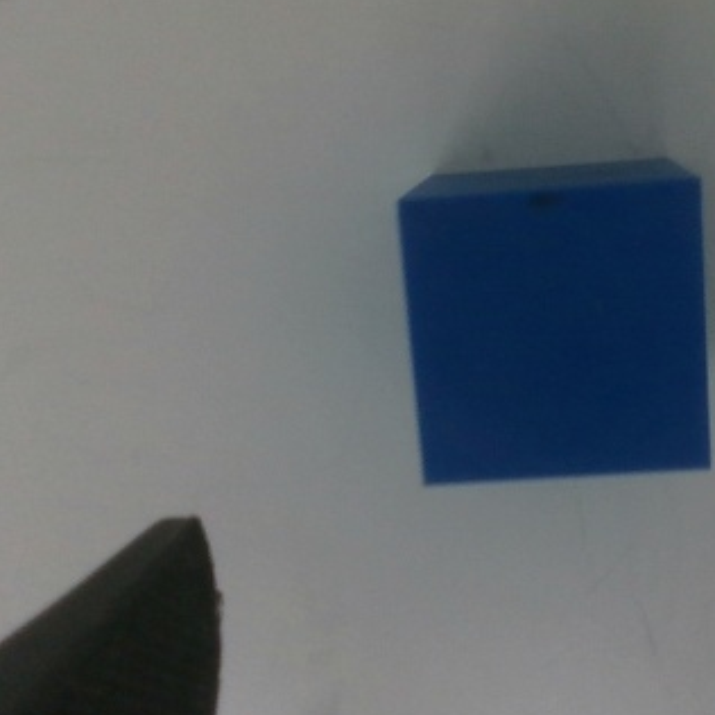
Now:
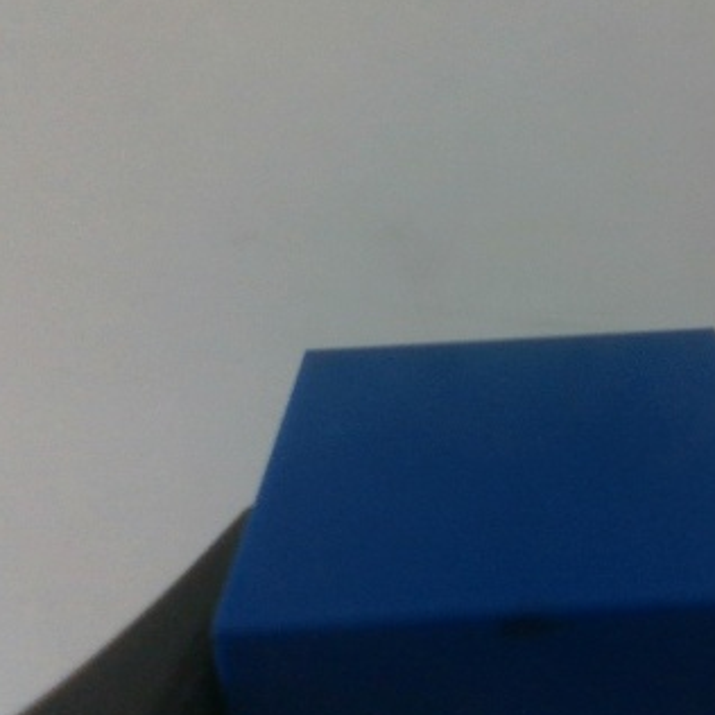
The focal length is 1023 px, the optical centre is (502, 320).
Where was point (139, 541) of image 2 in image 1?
[367, 465]
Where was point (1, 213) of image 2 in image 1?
[238, 116]
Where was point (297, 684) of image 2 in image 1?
on the gripper
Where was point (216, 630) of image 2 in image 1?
on the gripper
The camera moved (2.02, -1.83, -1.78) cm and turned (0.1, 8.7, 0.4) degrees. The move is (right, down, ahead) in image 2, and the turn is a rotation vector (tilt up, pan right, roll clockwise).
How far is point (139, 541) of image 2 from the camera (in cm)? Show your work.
Match in image 1: (367, 465)
Lens distortion: small
Corrected for the turn = (367, 465) rotated by (-0.1, -8.7, -0.4) degrees = (205, 473)
Disparity in y = 473 - 541 = -68 px
Pixels from centre = 473 - 320 = 153 px
Depth = (focal length * move down - pixels from centre * move ahead) / disparity = (1023 * (-1.83) - 153 * (-1.78)) / (-68) = (-1872.09 - (-272.34)) / (-68) = -1599.75 / (-68) = 23.5 cm
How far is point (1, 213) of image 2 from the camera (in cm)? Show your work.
Match in image 1: (238, 116)
Lens distortion: small
Corrected for the turn = (238, 116) rotated by (-0.1, -8.7, -0.4) degrees = (63, 110)
Disparity in y = 110 - 213 = -103 px
Pixels from centre = 110 - 320 = -210 px
Depth = (focal length * move down - pixels from centre * move ahead) / disparity = (1023 * (-1.83) - (-210) * (-1.78)) / (-103) = (-1872.09 - 373.8) / (-103) = -2245.89 / (-103) = 21.8 cm
